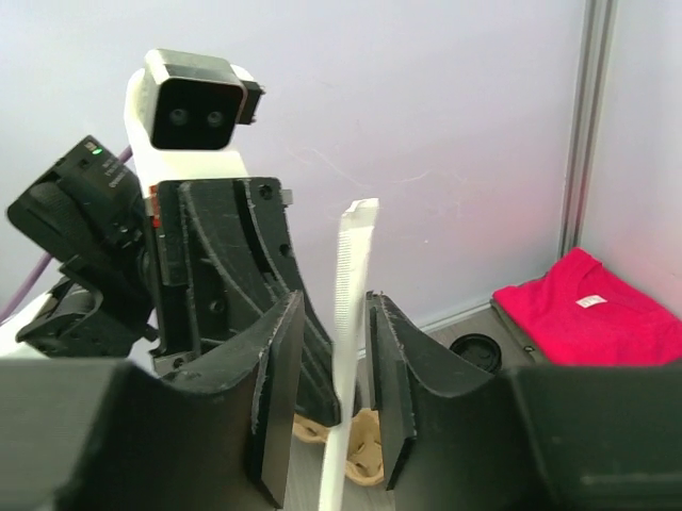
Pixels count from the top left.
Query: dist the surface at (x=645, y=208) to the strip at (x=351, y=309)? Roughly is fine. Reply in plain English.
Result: The actual distance between the surface at (x=645, y=208) and the strip at (x=351, y=309) is close to 720 millimetres.
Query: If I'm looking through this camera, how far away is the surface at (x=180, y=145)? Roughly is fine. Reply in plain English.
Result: The surface at (x=180, y=145) sits 211 millimetres from the camera.
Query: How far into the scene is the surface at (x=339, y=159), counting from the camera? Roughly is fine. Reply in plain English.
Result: The surface at (x=339, y=159) appears at a camera distance of 649 millimetres.
